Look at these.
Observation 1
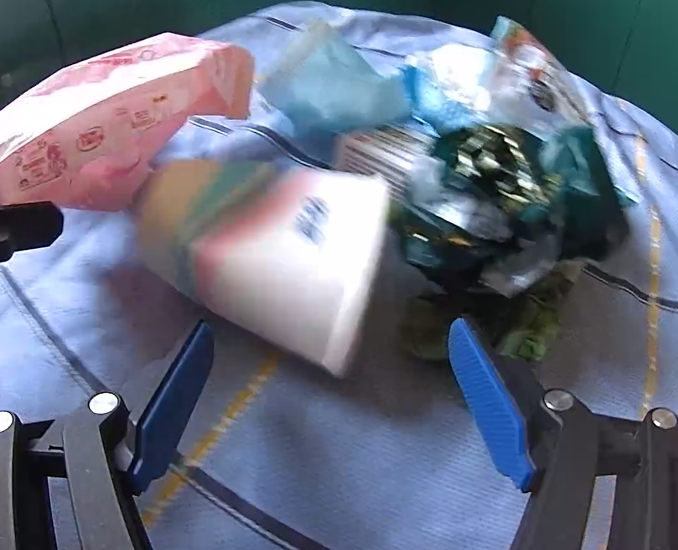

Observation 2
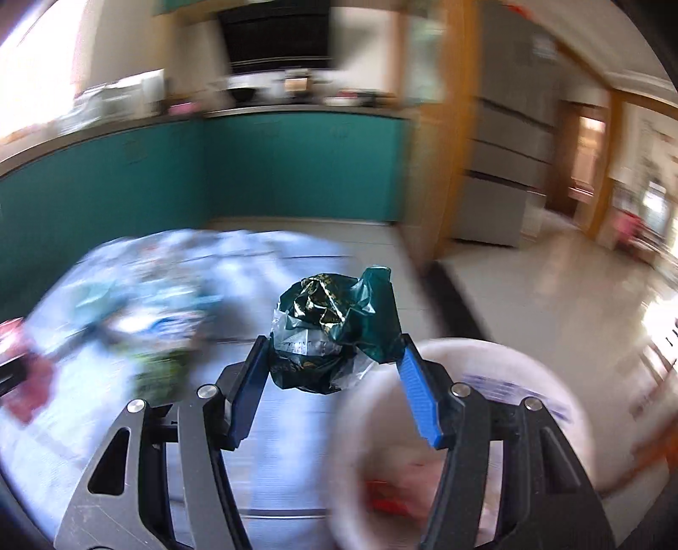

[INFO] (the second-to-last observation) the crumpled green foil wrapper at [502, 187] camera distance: 115 mm
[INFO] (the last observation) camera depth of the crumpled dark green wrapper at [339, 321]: 113 mm
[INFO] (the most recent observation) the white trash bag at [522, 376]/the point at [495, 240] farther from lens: the point at [495, 240]
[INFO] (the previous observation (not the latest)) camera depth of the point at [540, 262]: 120 mm
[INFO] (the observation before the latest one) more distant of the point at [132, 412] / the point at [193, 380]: the point at [193, 380]
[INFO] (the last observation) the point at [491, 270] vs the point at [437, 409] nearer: the point at [437, 409]
